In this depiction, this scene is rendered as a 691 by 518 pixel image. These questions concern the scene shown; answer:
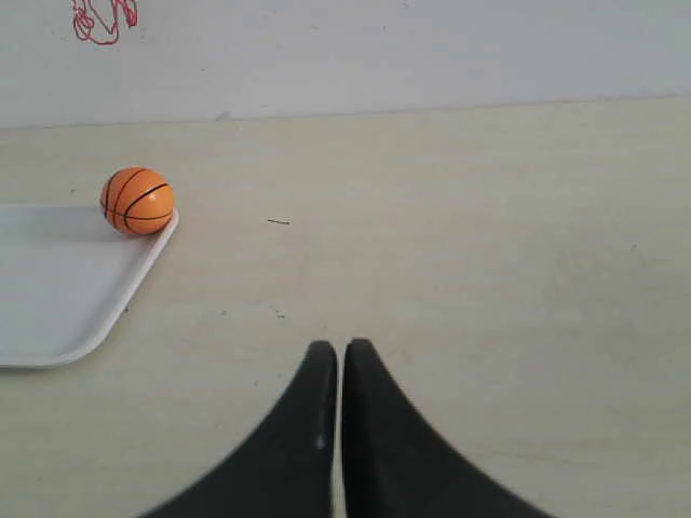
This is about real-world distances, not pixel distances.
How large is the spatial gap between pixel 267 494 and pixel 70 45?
2.308ft

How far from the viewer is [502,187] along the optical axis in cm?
49.3

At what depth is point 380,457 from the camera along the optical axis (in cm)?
7.3

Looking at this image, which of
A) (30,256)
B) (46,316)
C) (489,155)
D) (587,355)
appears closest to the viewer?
(587,355)

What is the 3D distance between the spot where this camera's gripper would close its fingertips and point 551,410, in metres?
0.223

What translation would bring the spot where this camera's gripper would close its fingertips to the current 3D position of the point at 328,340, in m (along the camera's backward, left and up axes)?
(-0.236, 0.010, -0.037)

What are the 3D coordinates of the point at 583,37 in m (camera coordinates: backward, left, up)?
(-0.587, -0.262, 0.219)

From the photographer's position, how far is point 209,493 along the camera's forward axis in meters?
0.063

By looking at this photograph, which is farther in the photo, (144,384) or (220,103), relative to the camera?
(220,103)

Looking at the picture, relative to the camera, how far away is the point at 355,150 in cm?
57.8

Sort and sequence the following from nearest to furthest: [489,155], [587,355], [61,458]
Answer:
[61,458], [587,355], [489,155]

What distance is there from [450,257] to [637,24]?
373 millimetres

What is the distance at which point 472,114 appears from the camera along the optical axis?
2.059ft

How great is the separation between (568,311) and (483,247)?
0.085 meters

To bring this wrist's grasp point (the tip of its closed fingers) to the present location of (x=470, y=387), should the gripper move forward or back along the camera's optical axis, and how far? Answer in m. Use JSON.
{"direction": "forward", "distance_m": 0.195}

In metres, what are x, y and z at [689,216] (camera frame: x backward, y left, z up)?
(-0.433, -0.278, 0.017)

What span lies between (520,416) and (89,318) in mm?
303

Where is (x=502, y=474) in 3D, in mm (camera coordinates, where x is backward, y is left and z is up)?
(-272, -80, -120)

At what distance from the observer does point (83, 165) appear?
1.975ft

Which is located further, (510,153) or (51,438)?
(510,153)

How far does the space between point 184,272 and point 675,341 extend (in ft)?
1.142

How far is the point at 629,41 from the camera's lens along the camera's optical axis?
0.587m

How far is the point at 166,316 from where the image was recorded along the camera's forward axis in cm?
38.8

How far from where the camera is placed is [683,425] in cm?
28.5

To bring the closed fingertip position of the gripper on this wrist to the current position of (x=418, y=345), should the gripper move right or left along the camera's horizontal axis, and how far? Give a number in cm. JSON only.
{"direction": "right", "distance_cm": 4.9}

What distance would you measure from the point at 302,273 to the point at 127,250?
15.9 centimetres

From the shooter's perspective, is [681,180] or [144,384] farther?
[681,180]
